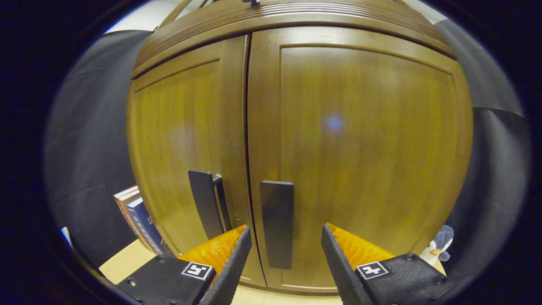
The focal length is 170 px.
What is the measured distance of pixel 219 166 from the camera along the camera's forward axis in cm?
18.3

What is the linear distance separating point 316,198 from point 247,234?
0.275ft

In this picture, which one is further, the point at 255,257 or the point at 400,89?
the point at 255,257

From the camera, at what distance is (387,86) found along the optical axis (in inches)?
4.58

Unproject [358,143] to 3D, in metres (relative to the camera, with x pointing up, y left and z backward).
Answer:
(0.011, -0.083, -0.139)

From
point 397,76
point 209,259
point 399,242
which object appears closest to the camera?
point 209,259

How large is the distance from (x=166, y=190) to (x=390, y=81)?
13.61 inches

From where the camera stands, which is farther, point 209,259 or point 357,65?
point 357,65

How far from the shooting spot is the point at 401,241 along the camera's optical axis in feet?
0.47

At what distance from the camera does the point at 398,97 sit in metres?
0.12

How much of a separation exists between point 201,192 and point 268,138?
94 millimetres

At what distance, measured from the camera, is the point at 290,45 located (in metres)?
0.13

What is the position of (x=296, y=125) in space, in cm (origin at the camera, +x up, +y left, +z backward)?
(2.9, -2.3, -14.8)

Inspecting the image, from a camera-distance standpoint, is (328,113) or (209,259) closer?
(209,259)

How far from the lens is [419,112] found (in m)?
0.11

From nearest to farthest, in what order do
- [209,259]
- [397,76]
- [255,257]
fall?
[209,259], [397,76], [255,257]

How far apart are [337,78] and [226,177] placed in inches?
6.59

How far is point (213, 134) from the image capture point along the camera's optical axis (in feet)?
0.58

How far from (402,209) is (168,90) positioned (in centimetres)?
35.0

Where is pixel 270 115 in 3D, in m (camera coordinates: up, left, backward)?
(0.040, 0.001, -0.152)

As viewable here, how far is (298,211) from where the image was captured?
0.569 feet

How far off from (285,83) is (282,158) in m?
0.08

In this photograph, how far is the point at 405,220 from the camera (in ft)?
0.45
